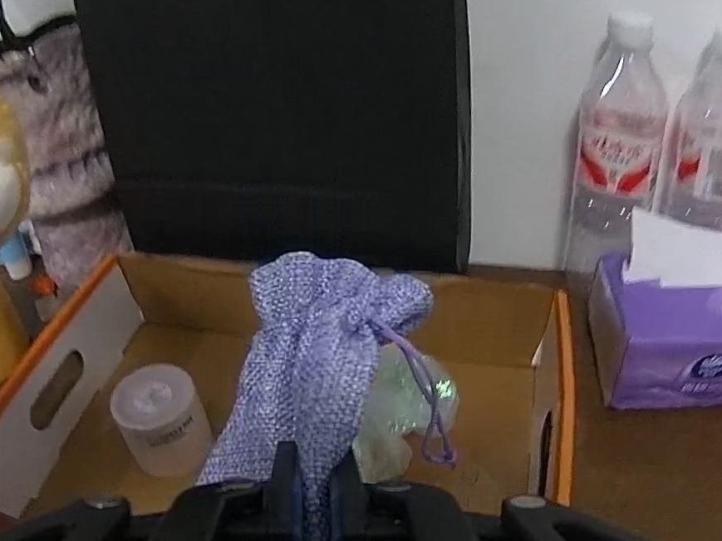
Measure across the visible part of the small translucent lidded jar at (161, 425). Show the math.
Real size ~ 5.4 cm
Edges: (123, 441), (205, 409)
Size in the image = sqrt((205 - 123)**2 + (441 - 409)**2) = 88 px
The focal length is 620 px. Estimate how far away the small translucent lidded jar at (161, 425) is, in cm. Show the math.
Depth = focal length * real size / size in the image = 620 * 5.4 / 88 = 38.0 cm
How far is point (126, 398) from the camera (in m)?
0.371
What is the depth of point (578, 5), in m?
0.371
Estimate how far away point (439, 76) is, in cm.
32.1
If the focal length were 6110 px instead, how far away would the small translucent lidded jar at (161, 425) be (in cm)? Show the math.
Depth = focal length * real size / size in the image = 6110 * 5.4 / 88 = 374.9 cm
